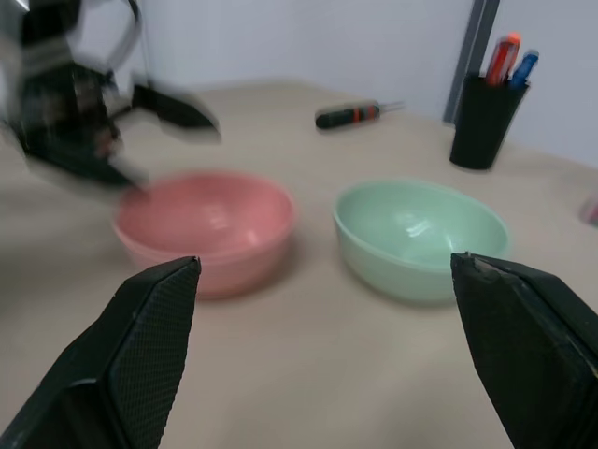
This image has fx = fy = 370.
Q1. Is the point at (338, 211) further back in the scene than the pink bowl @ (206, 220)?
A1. no

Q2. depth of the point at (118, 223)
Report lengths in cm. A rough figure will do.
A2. 25 cm

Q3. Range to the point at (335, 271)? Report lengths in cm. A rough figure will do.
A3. 30 cm

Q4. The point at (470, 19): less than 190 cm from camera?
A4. yes

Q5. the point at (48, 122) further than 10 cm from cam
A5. yes

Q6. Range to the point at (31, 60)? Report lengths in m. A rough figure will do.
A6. 0.21 m

